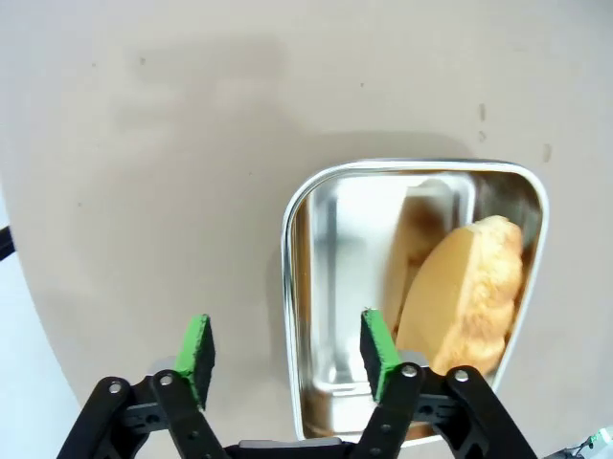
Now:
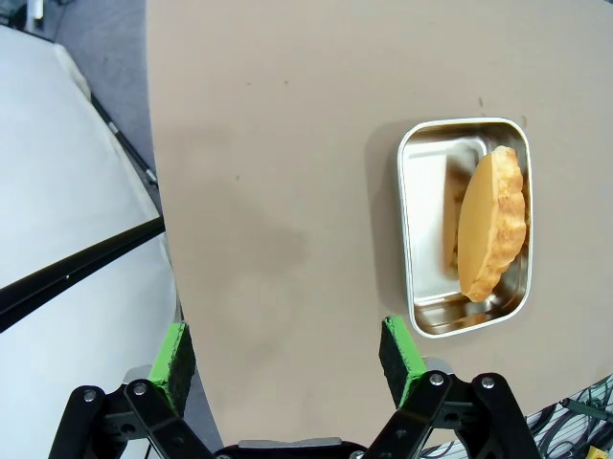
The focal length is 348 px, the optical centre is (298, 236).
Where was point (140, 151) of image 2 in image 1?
hidden
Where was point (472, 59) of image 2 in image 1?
[481, 39]
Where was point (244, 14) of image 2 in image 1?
out of view
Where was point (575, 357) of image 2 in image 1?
[536, 435]
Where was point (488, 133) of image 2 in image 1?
[484, 175]
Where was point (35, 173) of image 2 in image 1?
out of view
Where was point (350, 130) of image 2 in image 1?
[241, 142]
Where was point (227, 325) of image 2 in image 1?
[98, 369]
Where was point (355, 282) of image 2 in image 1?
[245, 353]
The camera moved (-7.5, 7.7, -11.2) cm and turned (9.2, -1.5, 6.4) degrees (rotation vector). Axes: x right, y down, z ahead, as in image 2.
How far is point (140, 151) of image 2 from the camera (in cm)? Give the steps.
Match in image 1: hidden, so can't triangulate
Estimated depth: about 116.1 cm
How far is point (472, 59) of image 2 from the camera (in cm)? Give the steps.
Match in image 1: (481, 39)
Lens distortion: too large to triangulate
Estimated depth: about 28.2 cm
